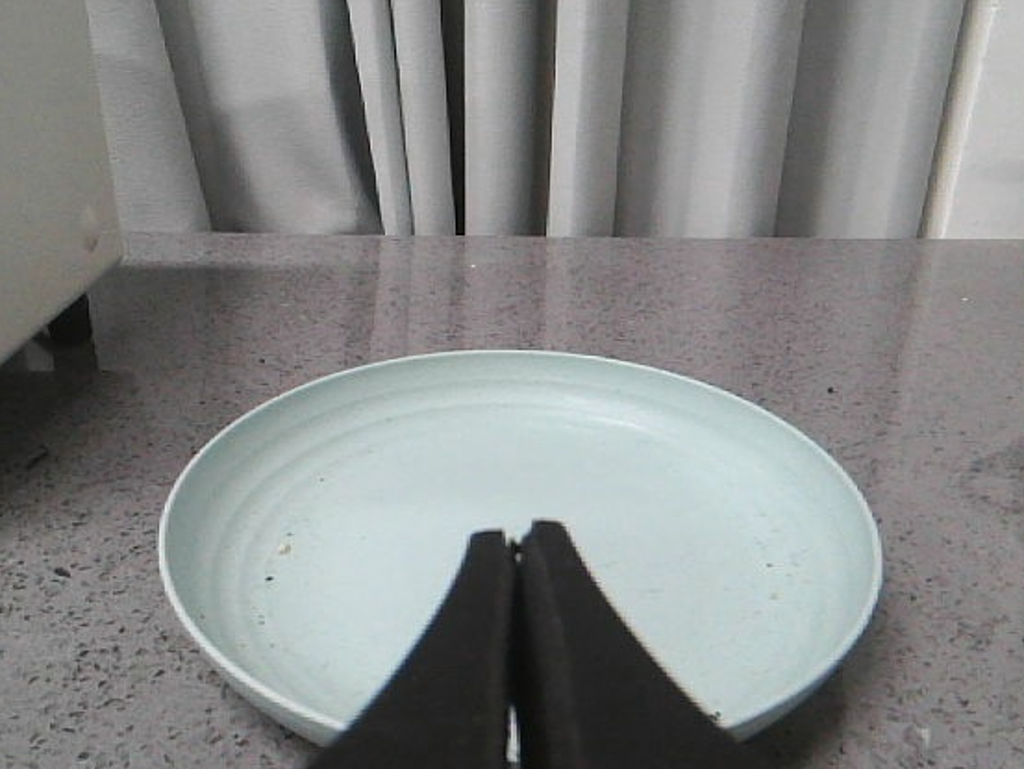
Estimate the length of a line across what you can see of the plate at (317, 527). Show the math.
Real span ≈ 19.1 cm
Edge pixels: (159, 552), (878, 539)
Span in pixels = √((878 - 159)² + (552 - 539)²) = 719 px
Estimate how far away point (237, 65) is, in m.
0.597
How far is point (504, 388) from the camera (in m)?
0.355
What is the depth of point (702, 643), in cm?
24.4
